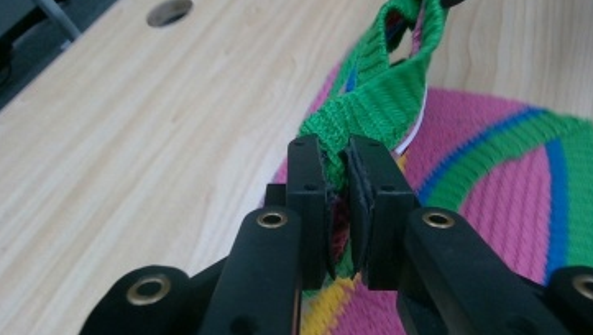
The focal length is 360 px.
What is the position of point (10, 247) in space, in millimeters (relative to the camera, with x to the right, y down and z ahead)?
(-187, 52, 237)

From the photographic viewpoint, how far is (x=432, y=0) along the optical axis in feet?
0.375

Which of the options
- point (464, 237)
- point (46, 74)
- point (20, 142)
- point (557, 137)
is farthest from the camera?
point (46, 74)

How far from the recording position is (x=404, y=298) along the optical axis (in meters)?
0.080

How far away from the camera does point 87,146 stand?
27.6 centimetres

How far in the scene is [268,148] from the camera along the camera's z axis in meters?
0.237

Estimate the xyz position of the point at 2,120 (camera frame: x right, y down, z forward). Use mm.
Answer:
(-257, -41, 318)

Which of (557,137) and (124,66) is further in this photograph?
(124,66)

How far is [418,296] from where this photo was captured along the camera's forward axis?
7.4 centimetres

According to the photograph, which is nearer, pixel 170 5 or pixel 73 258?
pixel 73 258

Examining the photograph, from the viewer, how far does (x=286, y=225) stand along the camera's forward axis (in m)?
0.073

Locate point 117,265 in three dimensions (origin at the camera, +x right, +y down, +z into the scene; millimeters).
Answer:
(-105, 58, 211)

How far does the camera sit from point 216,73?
0.293 metres

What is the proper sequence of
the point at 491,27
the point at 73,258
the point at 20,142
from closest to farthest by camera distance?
the point at 73,258 < the point at 491,27 < the point at 20,142

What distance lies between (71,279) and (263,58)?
8.01 inches

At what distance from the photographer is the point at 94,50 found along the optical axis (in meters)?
0.352

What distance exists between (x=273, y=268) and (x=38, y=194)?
267 millimetres

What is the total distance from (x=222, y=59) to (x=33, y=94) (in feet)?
0.599

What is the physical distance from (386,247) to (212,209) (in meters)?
0.156

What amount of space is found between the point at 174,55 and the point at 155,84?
1.45 inches

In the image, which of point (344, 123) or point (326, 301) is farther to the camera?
point (326, 301)

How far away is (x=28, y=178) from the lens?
0.887 feet

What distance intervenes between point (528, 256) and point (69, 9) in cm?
209.2
